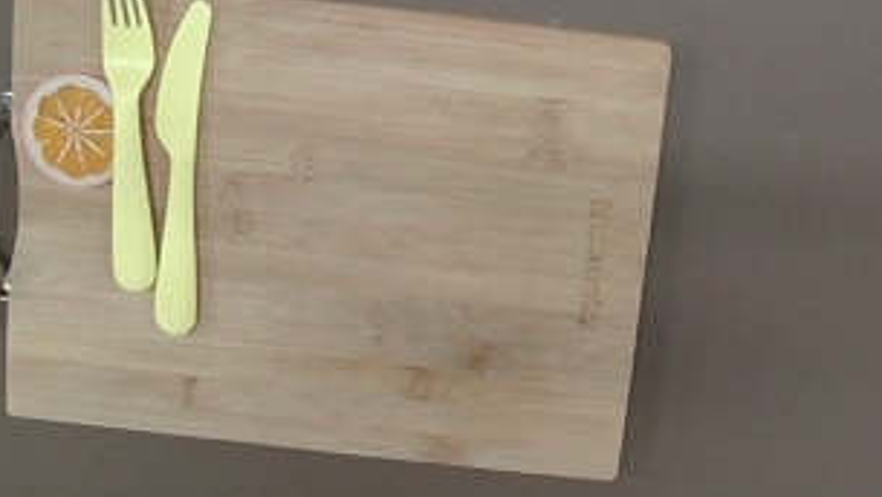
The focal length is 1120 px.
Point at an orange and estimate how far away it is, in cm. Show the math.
Position in the image: (67, 108)
Edge pixels: (66, 76), (66, 183)
Size in pixels = 183 - 76 = 107 px
Physical size ≈ 5.5 cm
Depth = focal length * physical size / size in pixels = 1120 * 5.5 / 107 = 57.6 cm
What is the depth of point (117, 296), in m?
0.58
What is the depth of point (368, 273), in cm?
58.3
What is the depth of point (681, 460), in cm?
61.4
